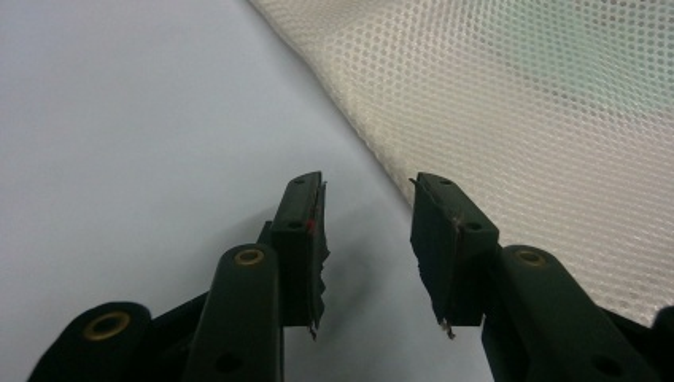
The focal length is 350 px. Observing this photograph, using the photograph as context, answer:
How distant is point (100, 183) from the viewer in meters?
0.136

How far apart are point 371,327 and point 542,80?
0.140 m

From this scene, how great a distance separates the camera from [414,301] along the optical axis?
0.120m

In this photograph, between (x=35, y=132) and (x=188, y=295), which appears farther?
(x=35, y=132)

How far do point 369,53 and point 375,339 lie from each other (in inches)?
4.77

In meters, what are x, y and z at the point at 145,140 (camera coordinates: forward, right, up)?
(0.147, -0.082, 0.022)

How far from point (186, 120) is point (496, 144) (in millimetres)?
136

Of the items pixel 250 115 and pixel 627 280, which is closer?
pixel 627 280

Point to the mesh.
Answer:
(517,102)

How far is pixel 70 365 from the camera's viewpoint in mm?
50

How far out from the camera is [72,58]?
0.551ft

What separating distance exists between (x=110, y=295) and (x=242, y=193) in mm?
56

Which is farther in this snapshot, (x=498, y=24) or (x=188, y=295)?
(x=498, y=24)

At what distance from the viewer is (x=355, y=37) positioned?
159 millimetres

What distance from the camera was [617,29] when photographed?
0.165 metres

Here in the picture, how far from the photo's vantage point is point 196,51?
0.173m

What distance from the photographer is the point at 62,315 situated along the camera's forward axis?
0.113 m

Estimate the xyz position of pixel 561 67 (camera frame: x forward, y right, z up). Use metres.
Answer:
(0.165, 0.108, 0.059)
